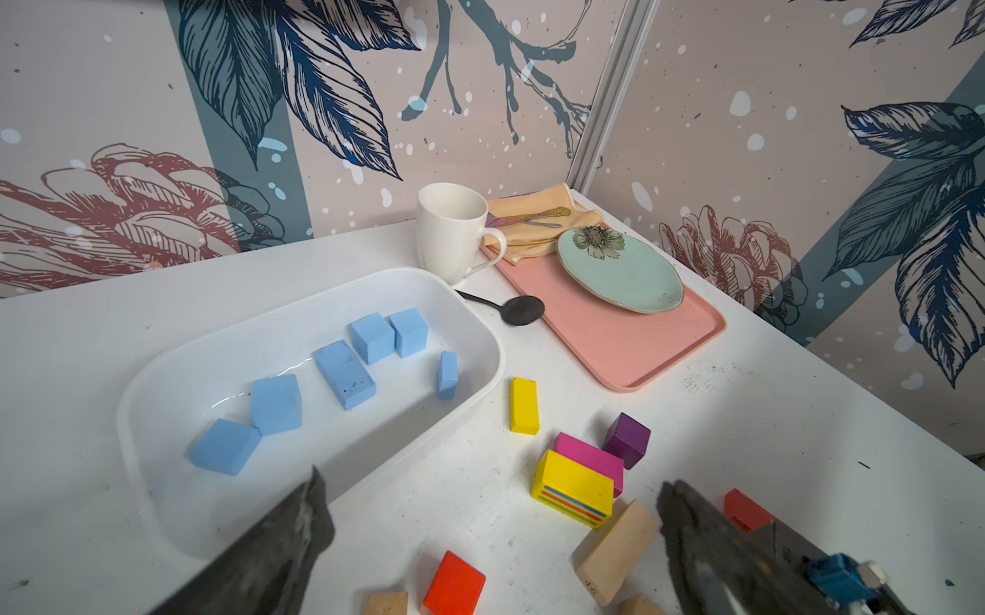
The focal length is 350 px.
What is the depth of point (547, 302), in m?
0.464
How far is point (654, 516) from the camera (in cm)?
29.6
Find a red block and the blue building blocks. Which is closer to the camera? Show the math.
Red block: at (456, 583), depth ≈ 21.2 cm
Blue building blocks: at (344, 374), depth ≈ 31.1 cm
Compare the depths: 21.2 < 31.1
Answer: red block
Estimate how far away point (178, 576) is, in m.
0.210
